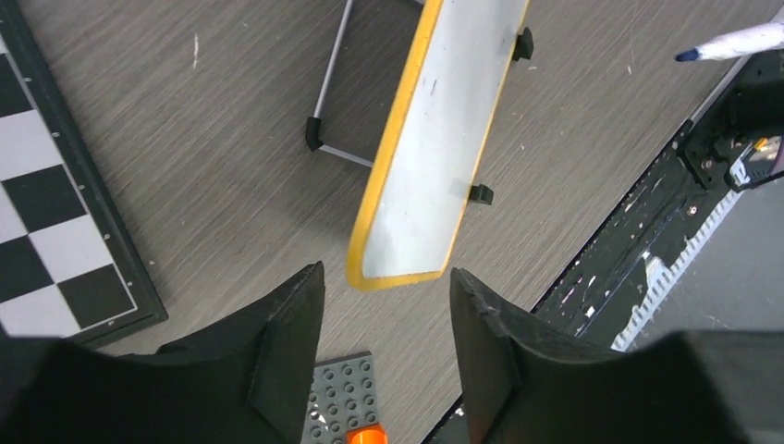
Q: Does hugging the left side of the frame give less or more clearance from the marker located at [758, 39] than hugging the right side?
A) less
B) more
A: B
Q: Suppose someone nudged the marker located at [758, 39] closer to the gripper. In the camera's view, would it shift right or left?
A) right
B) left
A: B
